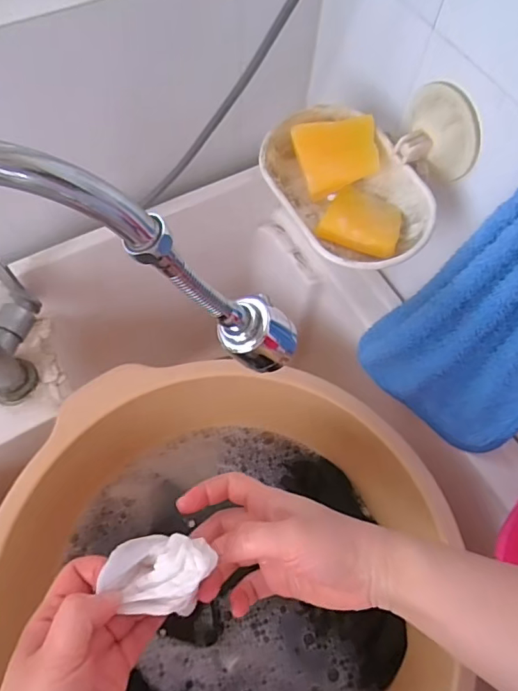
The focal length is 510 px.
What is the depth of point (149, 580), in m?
0.288
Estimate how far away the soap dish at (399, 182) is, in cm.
35.3
